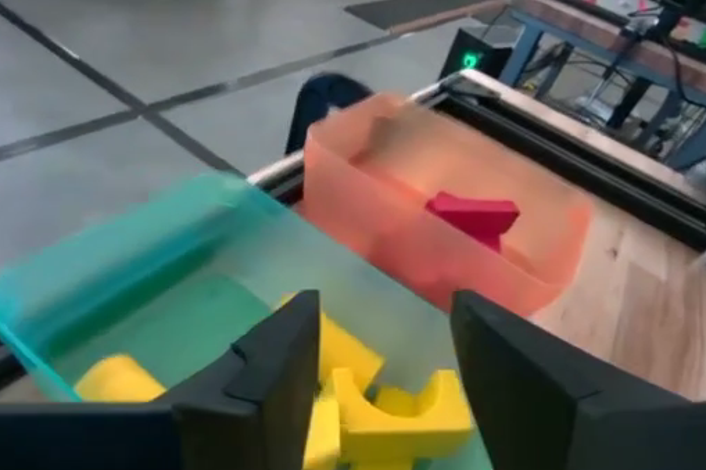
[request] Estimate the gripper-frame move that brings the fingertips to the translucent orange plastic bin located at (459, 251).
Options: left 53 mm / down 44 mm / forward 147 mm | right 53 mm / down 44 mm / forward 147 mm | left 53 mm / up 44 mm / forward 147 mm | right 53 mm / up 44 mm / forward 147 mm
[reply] right 53 mm / down 44 mm / forward 147 mm
